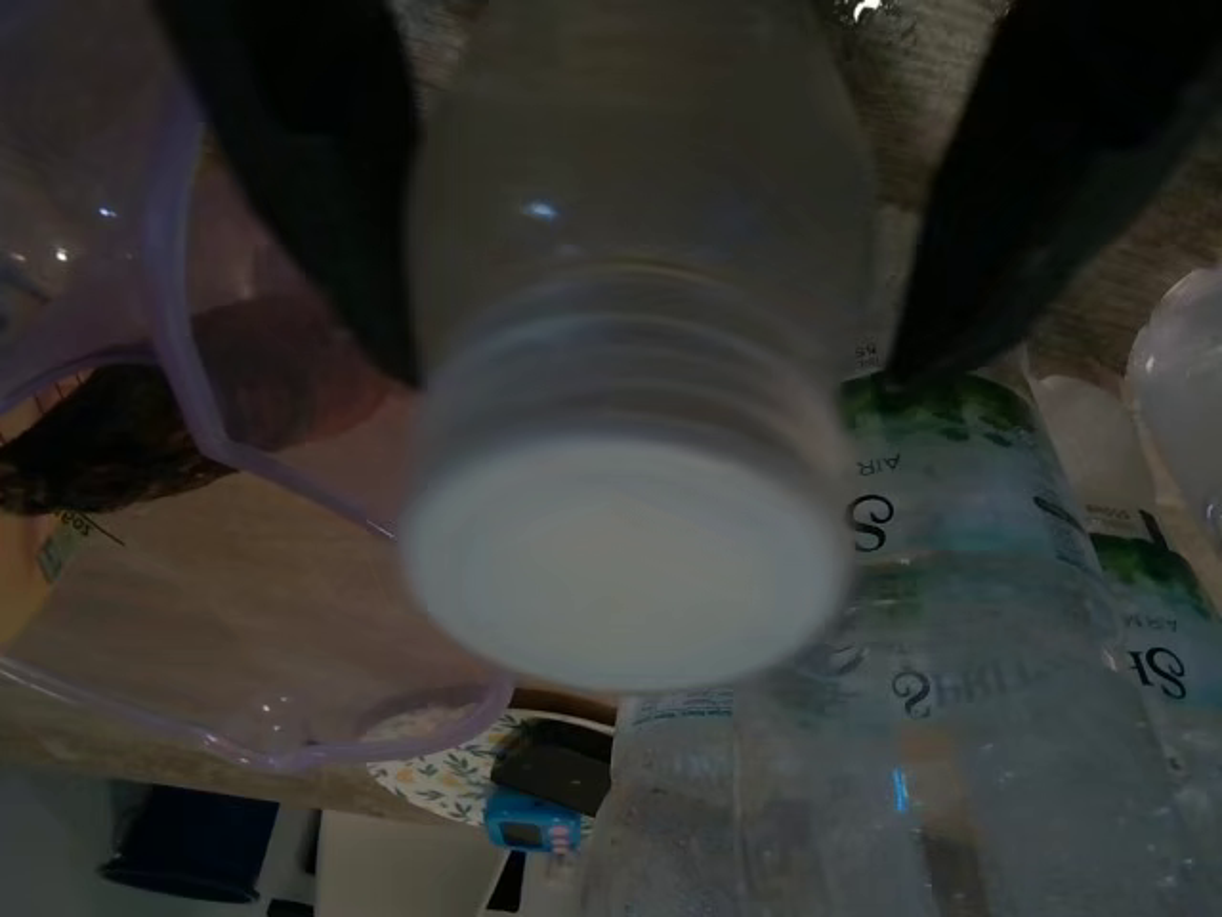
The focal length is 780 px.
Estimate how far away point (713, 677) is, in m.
0.08
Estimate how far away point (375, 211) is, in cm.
7.2
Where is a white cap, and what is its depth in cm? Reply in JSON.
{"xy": [625, 558], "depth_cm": 7.0}
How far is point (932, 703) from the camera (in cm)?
10.0
